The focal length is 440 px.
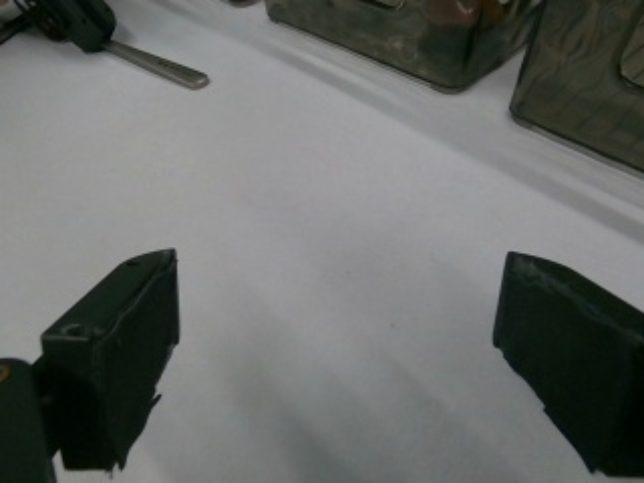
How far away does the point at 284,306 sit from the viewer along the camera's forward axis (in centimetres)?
14.7

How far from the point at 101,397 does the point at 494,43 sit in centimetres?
22.1

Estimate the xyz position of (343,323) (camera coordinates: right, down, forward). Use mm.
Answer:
(7, 26, 141)

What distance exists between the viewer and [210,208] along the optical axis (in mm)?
179

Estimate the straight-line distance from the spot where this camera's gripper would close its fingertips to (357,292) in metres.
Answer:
0.04

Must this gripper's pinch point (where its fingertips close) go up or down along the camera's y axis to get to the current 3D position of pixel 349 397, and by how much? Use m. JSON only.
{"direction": "down", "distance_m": 0.038}

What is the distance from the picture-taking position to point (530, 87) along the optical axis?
0.18m

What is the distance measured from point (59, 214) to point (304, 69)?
0.15m

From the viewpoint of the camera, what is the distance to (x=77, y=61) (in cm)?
27.3

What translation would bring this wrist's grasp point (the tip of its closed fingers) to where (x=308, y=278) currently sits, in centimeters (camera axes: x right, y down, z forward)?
(-0.6, 0.6, 4.1)

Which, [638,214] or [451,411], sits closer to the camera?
[451,411]

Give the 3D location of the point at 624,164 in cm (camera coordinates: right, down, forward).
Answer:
(11.6, -3.0, 17.4)

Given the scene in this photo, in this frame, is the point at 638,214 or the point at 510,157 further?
the point at 510,157

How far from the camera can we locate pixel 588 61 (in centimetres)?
16.3

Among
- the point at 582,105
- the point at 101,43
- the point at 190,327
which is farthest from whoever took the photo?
the point at 101,43

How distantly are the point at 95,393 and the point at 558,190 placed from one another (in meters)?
0.17

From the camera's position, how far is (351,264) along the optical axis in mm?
156

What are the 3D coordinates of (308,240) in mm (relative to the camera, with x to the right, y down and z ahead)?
(-5, 0, 164)

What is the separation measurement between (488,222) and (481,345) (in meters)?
0.05

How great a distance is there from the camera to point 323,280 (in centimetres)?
15.3

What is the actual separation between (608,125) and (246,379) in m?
0.16

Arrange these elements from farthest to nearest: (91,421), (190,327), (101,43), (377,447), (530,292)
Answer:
(101,43) → (190,327) → (377,447) → (530,292) → (91,421)

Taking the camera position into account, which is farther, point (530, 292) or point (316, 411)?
point (316, 411)

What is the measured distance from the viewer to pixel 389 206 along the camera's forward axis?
0.566ft

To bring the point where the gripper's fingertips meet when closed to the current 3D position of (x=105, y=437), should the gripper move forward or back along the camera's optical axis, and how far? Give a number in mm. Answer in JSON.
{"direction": "back", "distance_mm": 48}

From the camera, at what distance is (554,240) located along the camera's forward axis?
0.517ft

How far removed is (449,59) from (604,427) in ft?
0.59
